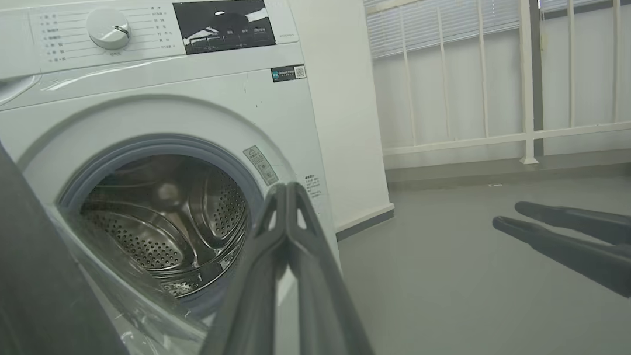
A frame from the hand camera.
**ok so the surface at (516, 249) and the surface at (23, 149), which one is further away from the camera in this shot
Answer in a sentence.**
The surface at (516, 249) is the farther one.

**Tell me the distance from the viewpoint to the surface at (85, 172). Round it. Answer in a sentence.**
Its depth is about 40 centimetres.

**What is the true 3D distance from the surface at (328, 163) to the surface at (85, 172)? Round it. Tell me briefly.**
Around 95 centimetres.

